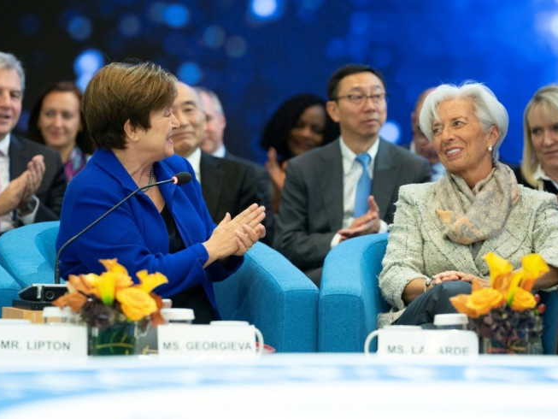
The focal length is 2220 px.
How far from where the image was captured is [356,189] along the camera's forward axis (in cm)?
1067

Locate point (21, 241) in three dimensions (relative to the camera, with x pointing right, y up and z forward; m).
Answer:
(-0.95, -0.12, 8.18)

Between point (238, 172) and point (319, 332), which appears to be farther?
point (238, 172)

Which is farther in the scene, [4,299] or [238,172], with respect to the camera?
[238,172]

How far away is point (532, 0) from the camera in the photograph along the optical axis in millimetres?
13617

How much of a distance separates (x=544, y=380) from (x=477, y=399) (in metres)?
0.39

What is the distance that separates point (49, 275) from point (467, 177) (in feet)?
5.23

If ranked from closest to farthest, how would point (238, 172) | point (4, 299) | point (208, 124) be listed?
point (4, 299) → point (238, 172) → point (208, 124)

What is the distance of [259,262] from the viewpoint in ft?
25.7

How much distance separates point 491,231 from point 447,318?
7.76ft

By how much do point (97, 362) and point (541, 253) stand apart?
370 cm

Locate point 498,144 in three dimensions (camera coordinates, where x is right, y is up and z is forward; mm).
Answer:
(811, 241, 8199)

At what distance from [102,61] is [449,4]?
7.14 feet

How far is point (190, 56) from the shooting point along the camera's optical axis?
13.6 meters

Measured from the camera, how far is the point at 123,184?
700cm

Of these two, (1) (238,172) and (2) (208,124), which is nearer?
(1) (238,172)

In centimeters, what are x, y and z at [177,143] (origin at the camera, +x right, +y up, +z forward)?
(-51, 33, 1117)

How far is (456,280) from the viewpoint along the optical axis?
7.24 meters

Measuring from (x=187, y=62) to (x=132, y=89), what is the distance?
660cm

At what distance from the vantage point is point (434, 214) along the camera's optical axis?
8005 millimetres

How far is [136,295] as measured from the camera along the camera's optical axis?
5.09 m

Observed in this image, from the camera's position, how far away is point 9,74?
37.2ft

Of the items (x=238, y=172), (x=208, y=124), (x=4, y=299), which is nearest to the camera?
(x=4, y=299)
